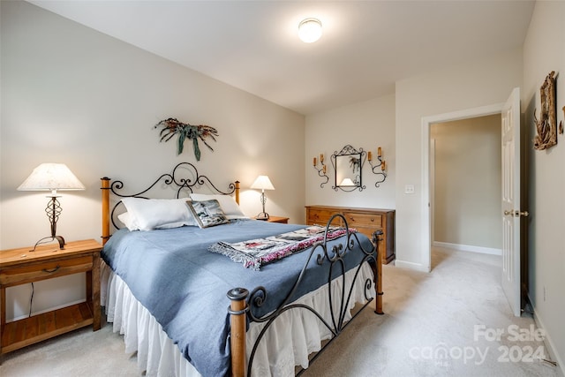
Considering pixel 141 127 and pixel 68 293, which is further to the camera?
pixel 141 127

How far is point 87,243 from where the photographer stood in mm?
2188

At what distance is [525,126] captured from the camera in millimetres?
2443

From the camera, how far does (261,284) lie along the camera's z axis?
3.79 feet

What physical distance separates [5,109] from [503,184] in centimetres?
473

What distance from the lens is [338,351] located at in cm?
169

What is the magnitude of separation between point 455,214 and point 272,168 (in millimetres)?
3476

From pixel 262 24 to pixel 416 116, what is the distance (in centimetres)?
239

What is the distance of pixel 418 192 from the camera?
11.1 feet

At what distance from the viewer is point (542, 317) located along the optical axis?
74.3 inches

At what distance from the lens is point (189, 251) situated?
61.7 inches

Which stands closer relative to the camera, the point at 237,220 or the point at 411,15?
the point at 411,15

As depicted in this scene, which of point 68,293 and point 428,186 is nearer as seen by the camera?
point 68,293

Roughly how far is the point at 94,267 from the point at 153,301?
1.03 meters

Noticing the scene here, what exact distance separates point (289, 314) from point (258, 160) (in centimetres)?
309

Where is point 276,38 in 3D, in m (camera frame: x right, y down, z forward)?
(-0.06, -1.54, 2.51)

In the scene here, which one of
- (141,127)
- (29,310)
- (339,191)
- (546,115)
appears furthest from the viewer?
(339,191)

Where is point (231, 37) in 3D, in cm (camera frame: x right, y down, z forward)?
(-52, -156, 252)

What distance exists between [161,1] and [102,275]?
2499 millimetres

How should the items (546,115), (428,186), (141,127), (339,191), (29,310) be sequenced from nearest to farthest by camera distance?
(546,115)
(29,310)
(141,127)
(428,186)
(339,191)

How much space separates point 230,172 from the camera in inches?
147

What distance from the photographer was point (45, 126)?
216 centimetres

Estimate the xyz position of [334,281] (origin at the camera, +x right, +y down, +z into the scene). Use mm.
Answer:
(367, 660, 1737)
